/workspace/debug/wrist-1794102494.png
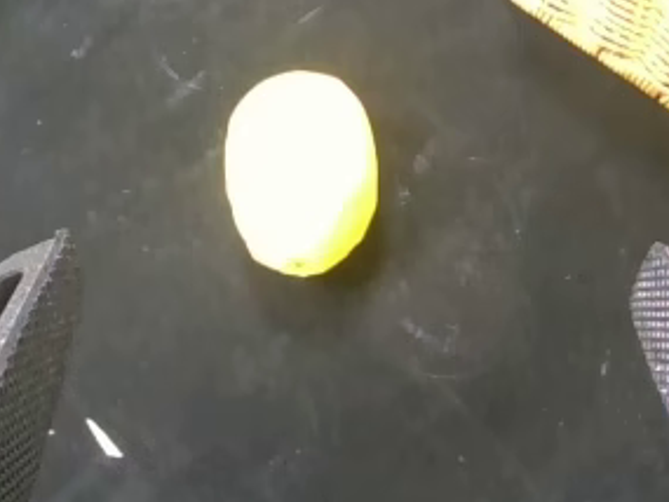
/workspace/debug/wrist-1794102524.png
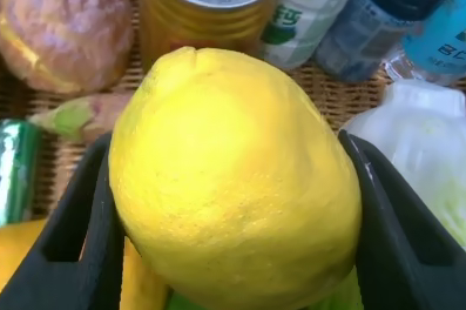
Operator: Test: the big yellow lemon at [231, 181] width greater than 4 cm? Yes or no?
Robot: yes
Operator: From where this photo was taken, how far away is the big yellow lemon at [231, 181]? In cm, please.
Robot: 8.3 cm
